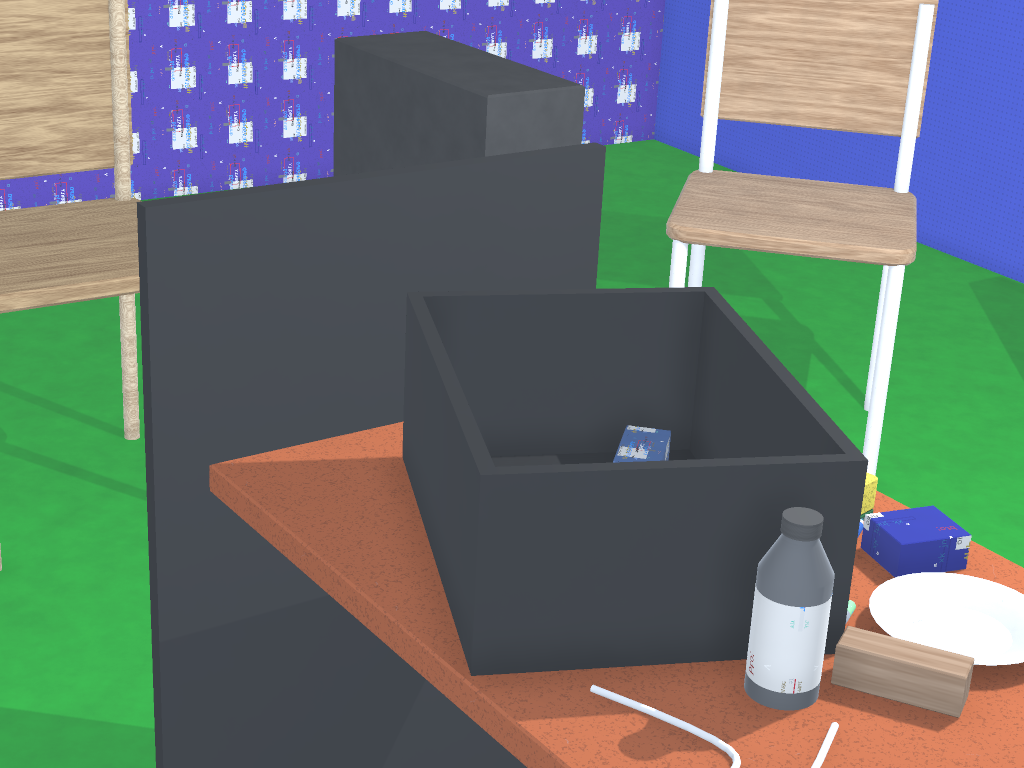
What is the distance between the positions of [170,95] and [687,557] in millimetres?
3528

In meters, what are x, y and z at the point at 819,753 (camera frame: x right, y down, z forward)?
(0.221, 0.265, 1.244)

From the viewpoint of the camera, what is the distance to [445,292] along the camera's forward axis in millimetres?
1628

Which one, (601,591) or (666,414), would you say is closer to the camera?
(601,591)

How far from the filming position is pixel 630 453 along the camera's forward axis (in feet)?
5.32

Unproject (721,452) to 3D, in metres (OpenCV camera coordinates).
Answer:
(0.197, 0.064, 1.630)

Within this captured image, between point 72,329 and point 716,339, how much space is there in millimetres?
2381

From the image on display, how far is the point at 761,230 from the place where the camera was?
3070mm

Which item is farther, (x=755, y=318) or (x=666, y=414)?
(x=755, y=318)

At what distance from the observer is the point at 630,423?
1707mm

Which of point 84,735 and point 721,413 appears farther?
point 84,735

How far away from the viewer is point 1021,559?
2.95 metres

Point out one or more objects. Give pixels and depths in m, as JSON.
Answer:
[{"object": "bottle", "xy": [790, 615], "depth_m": 1.273}, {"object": "block", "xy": [902, 671], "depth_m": 1.311}]

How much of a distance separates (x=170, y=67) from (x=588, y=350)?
3.14 meters

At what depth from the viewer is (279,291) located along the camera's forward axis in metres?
1.76

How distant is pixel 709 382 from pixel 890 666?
1.377ft

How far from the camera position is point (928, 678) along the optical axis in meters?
1.30

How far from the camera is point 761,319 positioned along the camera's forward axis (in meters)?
4.00
